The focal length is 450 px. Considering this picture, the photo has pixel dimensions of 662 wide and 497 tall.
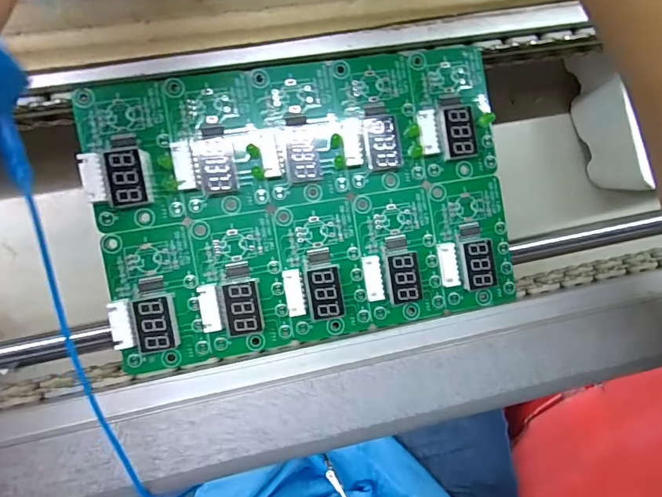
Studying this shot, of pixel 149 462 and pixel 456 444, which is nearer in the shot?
pixel 149 462

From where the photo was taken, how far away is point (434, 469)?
0.364m

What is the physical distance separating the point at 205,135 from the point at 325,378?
11.8 cm

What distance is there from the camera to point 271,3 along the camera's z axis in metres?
0.188

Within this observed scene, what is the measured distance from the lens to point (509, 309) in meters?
0.211

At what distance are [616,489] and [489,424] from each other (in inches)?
11.70

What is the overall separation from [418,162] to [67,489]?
0.666ft

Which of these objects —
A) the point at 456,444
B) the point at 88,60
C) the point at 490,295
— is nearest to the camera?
the point at 88,60

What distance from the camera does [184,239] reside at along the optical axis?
0.202 m

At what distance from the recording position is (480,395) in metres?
0.201

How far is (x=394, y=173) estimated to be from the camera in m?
0.207

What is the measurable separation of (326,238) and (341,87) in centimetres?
7.0

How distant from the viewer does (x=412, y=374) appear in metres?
0.199

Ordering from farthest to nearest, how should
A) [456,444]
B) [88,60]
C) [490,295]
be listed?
[456,444], [490,295], [88,60]

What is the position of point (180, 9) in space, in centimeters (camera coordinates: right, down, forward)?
(-5.9, -9.6, 18.4)

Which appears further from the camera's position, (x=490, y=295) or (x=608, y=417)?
(x=608, y=417)

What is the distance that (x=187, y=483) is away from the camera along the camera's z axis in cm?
19.6

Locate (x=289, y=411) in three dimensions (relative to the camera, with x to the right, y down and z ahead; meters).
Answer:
(-0.017, 0.071, 0.196)

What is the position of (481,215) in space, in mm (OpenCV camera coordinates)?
(73, -16, 210)

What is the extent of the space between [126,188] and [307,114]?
0.083 meters

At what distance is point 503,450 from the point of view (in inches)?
15.89

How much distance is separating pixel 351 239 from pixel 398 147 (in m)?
0.048
